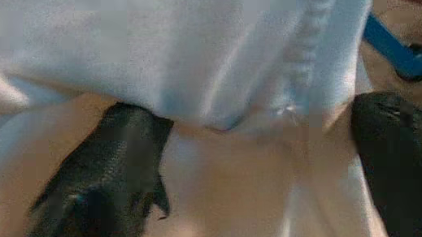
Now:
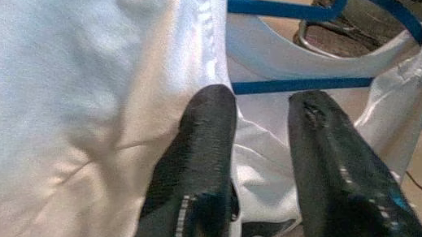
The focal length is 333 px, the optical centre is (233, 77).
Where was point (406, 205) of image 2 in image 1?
on the gripper
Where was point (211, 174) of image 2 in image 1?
on the gripper
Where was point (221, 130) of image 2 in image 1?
on the gripper
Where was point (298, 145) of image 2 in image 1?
on the gripper
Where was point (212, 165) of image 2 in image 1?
on the gripper
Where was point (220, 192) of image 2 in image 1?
on the gripper
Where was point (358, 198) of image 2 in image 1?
on the gripper
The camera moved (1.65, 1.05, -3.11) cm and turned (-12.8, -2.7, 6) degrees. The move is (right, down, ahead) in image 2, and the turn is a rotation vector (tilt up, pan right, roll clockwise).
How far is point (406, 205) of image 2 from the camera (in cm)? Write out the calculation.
Match in image 1: it moves with the camera, so can't triangulate
Depth ≈ 5.9 cm
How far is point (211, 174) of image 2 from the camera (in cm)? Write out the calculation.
Match in image 1: it moves with the camera, so can't triangulate
Depth ≈ 6.3 cm
